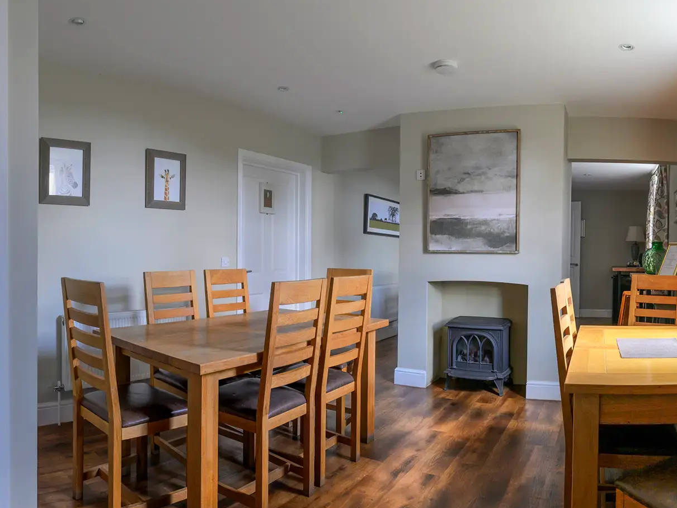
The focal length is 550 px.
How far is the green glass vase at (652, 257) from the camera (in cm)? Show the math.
Edge pixels: (659, 240), (647, 273)
Actual size ≈ 29.3 cm
Size in the image = sqrt((659 - 647)^2 + (273 - 240)^2) = 35 px
Depth = focal length * actual size / size in the image = 550 * 29.3 / 35 = 460.4 cm
